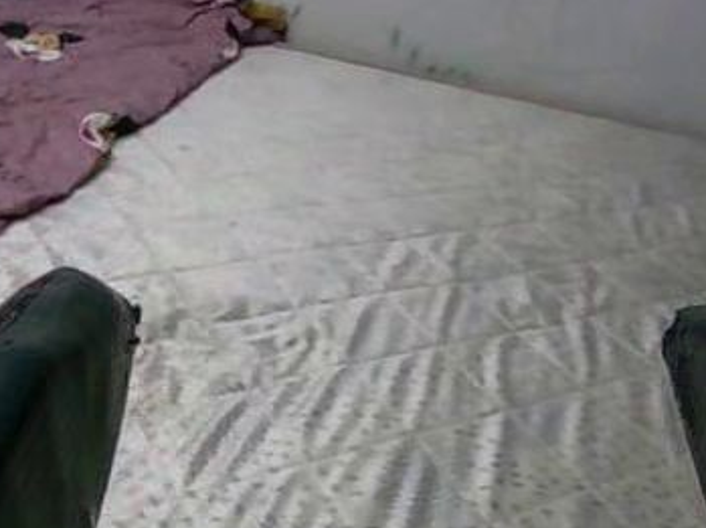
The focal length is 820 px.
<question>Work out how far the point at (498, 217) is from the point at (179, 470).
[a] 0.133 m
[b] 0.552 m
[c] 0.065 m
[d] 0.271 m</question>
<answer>[b] 0.552 m</answer>
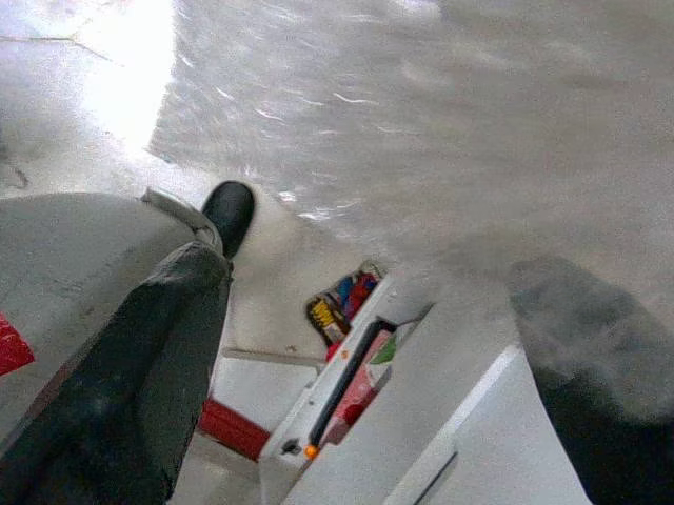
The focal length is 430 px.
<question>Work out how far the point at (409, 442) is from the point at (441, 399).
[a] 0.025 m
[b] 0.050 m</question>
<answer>[b] 0.050 m</answer>
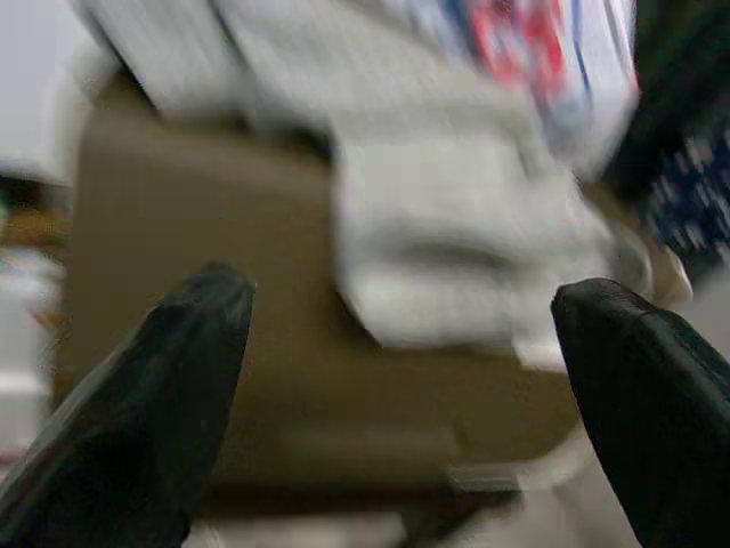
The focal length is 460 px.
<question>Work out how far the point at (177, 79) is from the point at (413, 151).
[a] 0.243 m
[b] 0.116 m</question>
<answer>[b] 0.116 m</answer>
